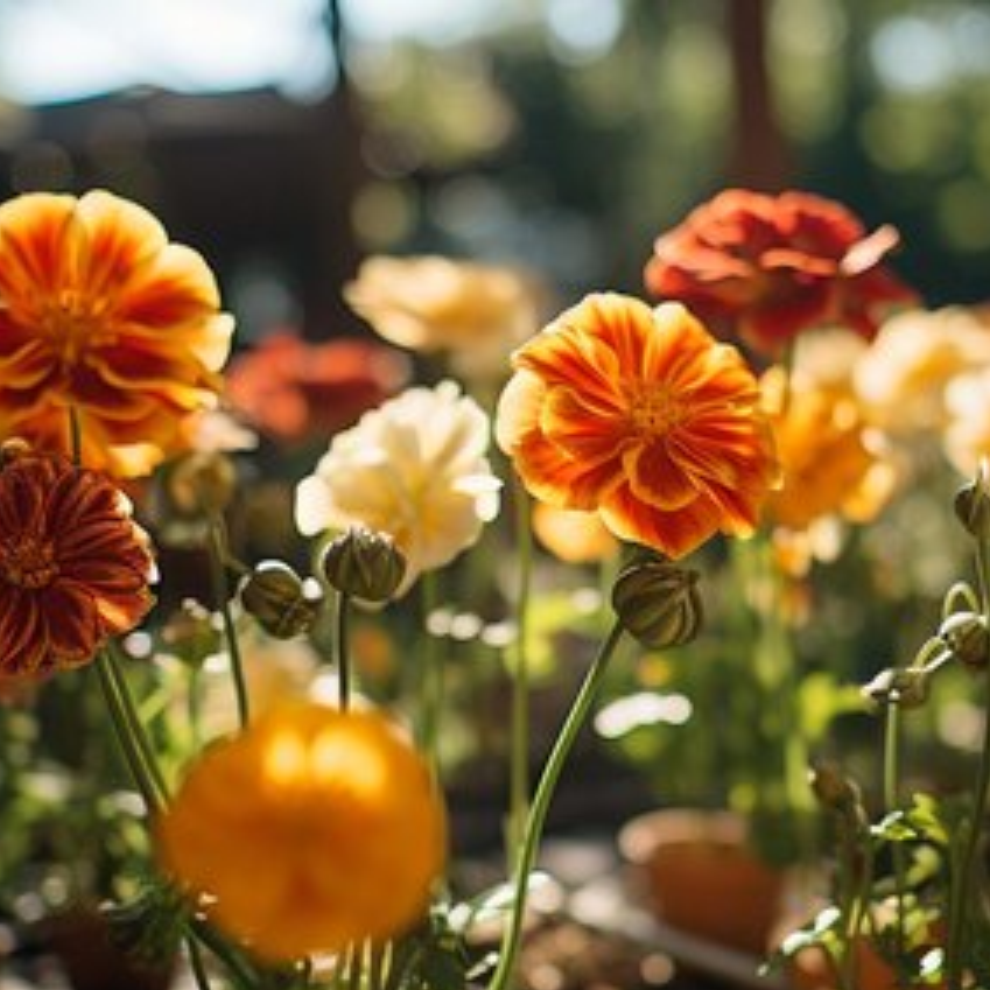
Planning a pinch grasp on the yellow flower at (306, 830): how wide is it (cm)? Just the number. 6.1
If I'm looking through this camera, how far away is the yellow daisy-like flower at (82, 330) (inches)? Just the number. 29.3
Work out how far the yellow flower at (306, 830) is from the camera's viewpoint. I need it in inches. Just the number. 25.5
